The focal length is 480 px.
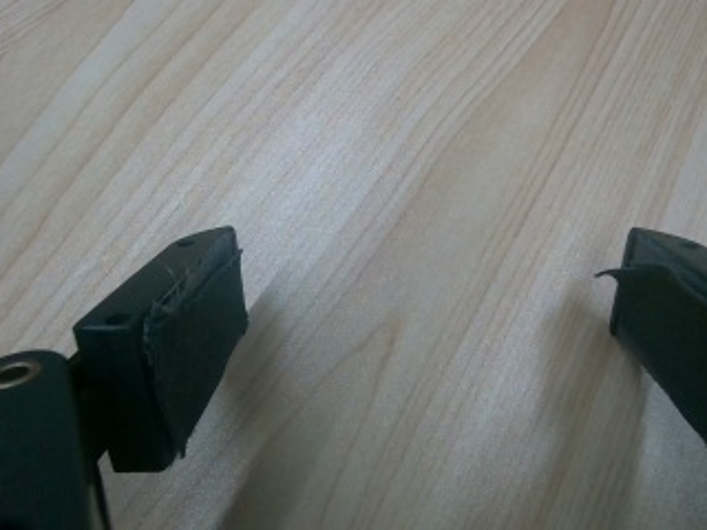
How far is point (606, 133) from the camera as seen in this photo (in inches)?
4.65

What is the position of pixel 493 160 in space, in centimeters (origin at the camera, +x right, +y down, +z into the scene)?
(3.5, -2.6, 11.6)

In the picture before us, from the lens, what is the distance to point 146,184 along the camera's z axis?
0.392ft

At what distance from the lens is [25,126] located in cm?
13.0

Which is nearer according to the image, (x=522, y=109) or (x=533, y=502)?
(x=533, y=502)

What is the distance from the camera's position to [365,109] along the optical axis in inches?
4.95

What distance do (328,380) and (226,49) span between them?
0.099 metres

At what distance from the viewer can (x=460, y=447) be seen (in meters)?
0.089

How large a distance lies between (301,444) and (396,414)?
1.9 centimetres

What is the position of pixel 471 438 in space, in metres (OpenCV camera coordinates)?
(0.023, 0.033, 0.090)

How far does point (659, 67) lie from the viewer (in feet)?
0.416

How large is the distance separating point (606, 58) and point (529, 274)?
0.074 m

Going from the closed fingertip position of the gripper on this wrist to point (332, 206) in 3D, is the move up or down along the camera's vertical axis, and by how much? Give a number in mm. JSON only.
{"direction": "up", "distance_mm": 20}

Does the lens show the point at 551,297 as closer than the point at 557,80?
Yes

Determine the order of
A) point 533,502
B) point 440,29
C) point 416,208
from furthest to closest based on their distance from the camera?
1. point 440,29
2. point 416,208
3. point 533,502

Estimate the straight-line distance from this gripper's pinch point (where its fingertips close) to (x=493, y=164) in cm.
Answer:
3.5

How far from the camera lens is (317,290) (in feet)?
0.344

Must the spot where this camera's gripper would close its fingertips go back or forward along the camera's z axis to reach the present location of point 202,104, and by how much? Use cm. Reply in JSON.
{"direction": "forward", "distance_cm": 1.8}

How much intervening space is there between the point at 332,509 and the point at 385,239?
0.183 feet

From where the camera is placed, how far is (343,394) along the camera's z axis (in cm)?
9.5

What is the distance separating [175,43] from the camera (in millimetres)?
140

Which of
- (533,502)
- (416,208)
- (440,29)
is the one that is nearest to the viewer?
(533,502)

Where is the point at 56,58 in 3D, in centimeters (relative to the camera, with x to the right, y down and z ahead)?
(-8.3, -5.8, 14.0)

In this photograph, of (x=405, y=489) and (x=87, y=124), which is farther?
(x=87, y=124)

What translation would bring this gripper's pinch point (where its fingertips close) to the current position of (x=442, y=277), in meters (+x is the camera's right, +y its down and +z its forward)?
(0.000, -0.004, -0.007)

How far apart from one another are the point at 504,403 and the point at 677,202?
2.60 inches

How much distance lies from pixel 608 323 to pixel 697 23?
0.104 m
